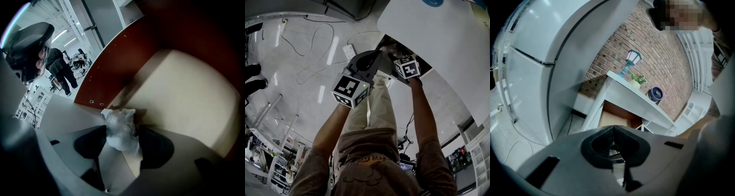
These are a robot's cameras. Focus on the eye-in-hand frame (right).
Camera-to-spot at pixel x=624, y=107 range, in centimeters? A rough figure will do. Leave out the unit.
24
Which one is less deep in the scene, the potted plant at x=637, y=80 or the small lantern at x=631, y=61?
small lantern
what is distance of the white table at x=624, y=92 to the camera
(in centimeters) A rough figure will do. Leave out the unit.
20
